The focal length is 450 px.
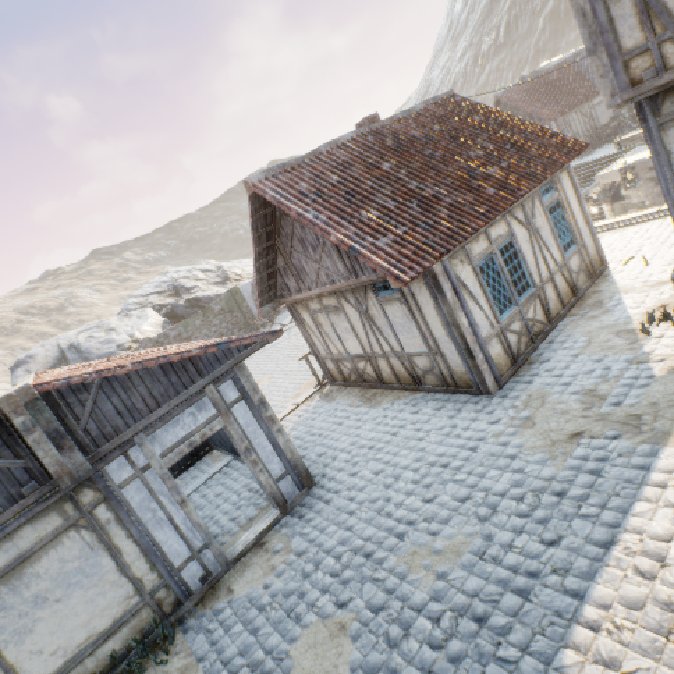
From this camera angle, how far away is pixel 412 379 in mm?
10551

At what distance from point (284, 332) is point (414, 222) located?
1636 centimetres

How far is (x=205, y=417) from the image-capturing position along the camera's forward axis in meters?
7.92

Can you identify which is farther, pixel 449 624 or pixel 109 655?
pixel 109 655

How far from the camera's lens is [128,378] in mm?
7183

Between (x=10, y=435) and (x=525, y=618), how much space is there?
6988mm

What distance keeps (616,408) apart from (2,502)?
9139mm

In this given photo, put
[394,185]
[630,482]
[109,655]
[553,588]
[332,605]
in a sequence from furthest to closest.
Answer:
[394,185] → [109,655] → [332,605] → [630,482] → [553,588]

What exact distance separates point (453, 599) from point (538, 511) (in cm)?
160

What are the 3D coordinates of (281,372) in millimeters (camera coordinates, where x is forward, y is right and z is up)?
(17603, -2209, -1357)

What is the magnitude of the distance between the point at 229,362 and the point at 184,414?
1.17 m

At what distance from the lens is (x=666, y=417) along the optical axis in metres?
6.44

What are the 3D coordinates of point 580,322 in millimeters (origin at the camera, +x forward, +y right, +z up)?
(9951, 5298, 349)

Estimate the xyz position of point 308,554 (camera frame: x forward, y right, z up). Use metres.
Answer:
(7.38, -0.48, -3.53)

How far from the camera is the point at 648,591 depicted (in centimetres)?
459

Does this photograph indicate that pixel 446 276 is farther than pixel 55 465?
Yes

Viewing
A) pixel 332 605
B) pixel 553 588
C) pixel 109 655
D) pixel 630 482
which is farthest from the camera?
pixel 109 655

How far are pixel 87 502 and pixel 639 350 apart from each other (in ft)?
31.3

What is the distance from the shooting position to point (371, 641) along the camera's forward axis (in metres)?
5.50

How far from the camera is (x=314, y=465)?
987 centimetres

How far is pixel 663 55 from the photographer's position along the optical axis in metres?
6.18

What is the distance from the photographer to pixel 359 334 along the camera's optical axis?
11.2 m

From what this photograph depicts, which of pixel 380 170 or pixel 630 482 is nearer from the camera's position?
pixel 630 482
